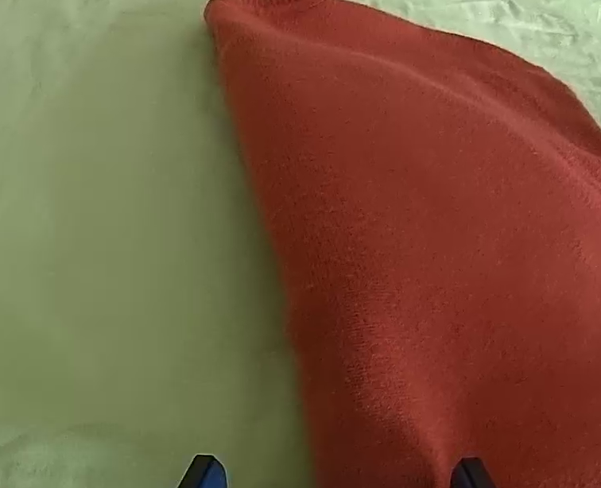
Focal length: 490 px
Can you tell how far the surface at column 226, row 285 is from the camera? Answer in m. roughly 0.177 m
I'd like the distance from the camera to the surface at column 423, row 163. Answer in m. roughly 0.188 m
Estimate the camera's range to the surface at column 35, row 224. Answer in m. roughly 0.182 m
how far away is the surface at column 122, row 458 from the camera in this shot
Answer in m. roughly 0.129 m
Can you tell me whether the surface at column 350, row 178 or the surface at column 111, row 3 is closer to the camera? the surface at column 350, row 178
